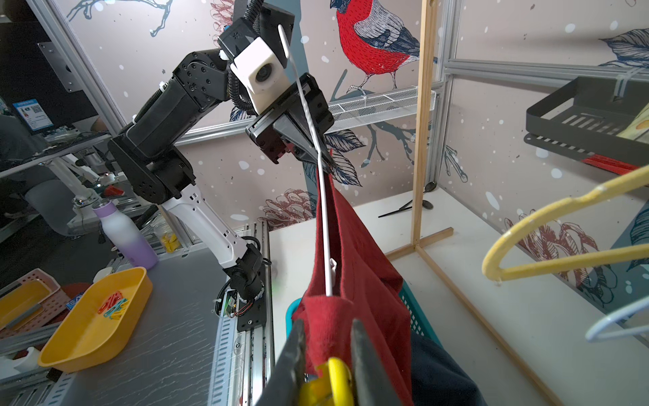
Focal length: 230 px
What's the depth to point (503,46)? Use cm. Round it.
I'd estimate 60 centimetres.
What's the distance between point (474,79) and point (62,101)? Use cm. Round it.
roughly 121 centimetres
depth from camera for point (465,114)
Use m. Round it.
Roughly 0.78 metres from the viewpoint.
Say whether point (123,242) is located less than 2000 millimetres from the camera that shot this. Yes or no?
Yes.
